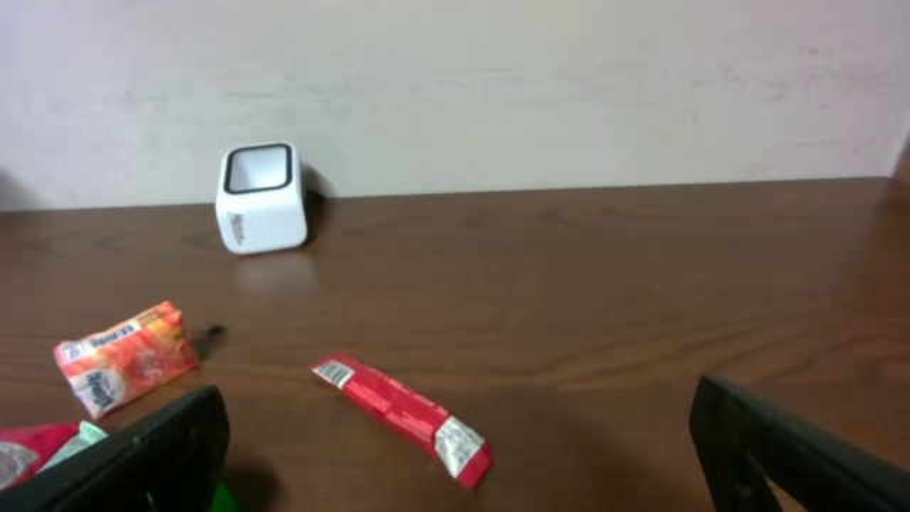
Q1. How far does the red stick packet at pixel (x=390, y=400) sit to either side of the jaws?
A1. 4 centimeters to the left

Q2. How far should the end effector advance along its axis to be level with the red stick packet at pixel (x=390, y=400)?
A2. Approx. 15 centimeters

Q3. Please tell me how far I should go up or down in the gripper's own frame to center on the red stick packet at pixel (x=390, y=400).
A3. 13 centimeters down

